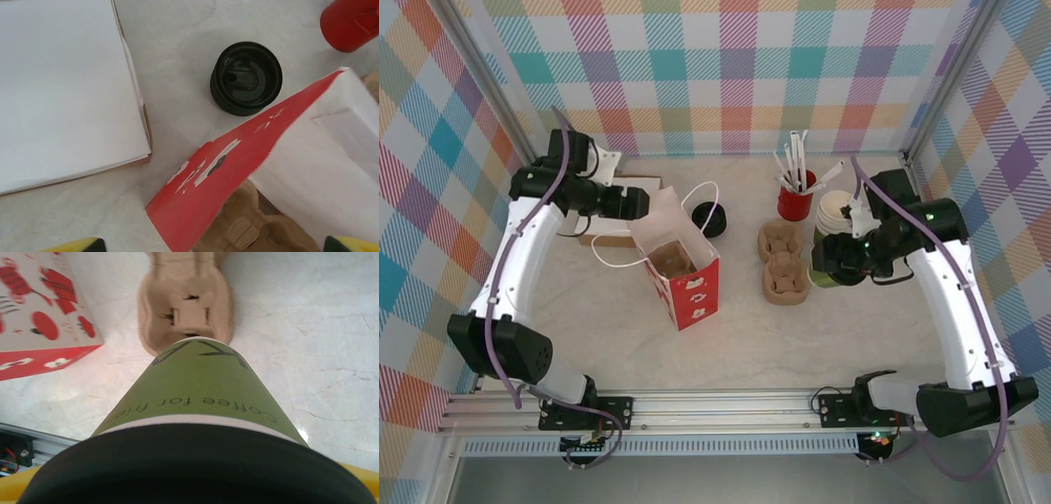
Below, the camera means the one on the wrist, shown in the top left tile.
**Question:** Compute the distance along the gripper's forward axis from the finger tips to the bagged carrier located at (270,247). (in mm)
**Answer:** 192 millimetres from the fingertips.

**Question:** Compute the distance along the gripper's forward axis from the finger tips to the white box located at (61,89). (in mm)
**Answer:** 211 millimetres from the fingertips.

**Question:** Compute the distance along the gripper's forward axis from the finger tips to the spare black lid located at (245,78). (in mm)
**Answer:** 294 millimetres from the fingertips.

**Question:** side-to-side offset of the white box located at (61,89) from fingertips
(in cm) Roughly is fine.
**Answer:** Just about 16 centimetres left.

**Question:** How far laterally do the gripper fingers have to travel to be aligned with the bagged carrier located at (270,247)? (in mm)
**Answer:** Estimate: 77 millimetres right.

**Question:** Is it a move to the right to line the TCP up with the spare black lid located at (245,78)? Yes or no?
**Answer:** yes

